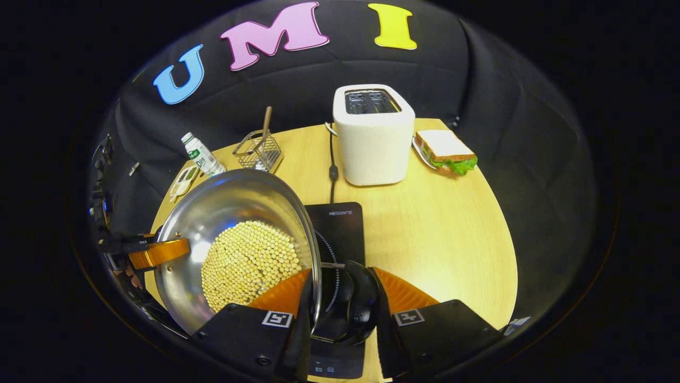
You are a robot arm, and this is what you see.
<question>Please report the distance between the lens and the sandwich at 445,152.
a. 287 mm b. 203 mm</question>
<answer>a</answer>
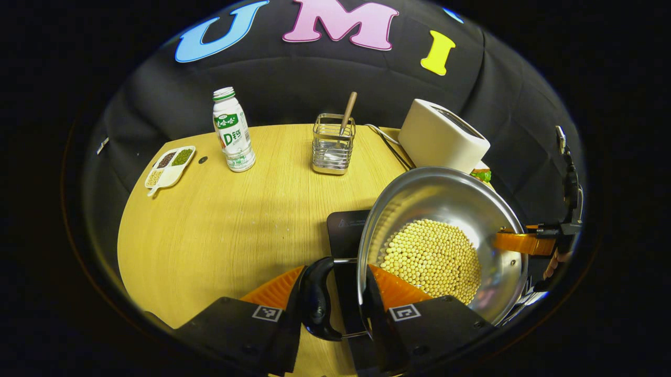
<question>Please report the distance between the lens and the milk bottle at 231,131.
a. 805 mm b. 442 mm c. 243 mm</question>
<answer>c</answer>
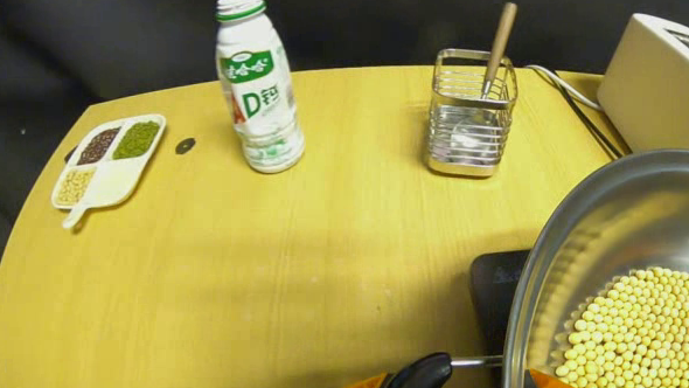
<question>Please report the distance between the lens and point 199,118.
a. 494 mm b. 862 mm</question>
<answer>a</answer>
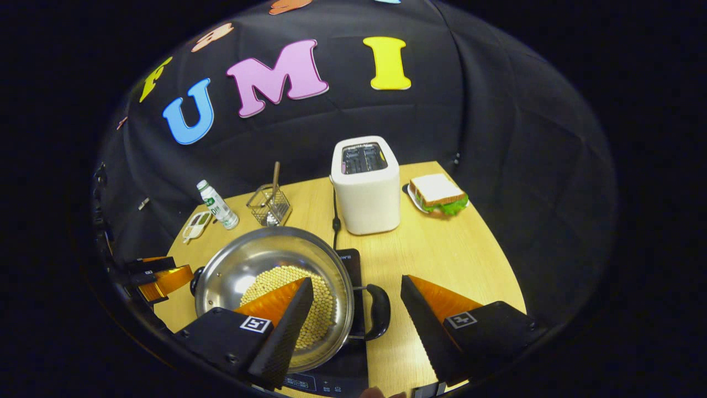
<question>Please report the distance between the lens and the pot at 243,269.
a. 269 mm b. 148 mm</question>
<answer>a</answer>
